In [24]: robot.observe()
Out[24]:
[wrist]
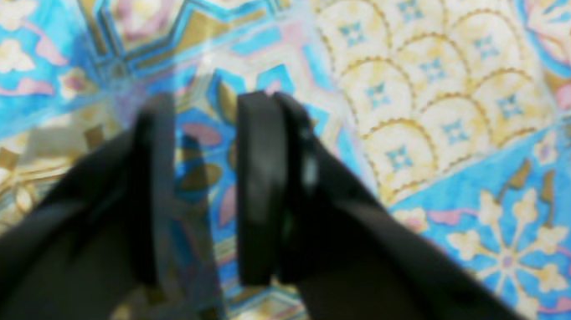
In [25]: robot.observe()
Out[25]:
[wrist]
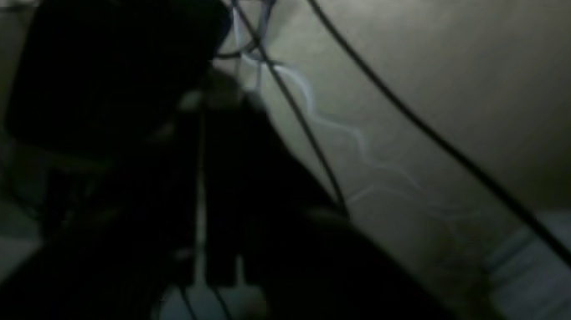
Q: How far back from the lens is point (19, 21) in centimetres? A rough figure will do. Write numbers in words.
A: twenty-seven centimetres
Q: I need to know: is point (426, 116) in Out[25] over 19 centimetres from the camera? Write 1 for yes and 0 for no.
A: 1
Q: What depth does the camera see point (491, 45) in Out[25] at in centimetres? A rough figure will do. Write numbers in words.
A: thirty-three centimetres
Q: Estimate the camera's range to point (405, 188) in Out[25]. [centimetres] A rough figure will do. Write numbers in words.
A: forty-one centimetres
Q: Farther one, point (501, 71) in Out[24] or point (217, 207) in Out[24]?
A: point (501, 71) in Out[24]
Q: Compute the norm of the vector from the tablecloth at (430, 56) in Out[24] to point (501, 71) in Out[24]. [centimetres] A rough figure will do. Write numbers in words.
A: three centimetres
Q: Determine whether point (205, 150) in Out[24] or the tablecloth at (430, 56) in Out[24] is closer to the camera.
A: point (205, 150) in Out[24]
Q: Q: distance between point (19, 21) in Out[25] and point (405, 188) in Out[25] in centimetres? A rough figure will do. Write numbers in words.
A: thirty-three centimetres
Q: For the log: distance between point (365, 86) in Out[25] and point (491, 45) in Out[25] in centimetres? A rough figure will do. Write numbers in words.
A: nine centimetres
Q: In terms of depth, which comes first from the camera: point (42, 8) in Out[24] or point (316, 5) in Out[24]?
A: point (42, 8) in Out[24]
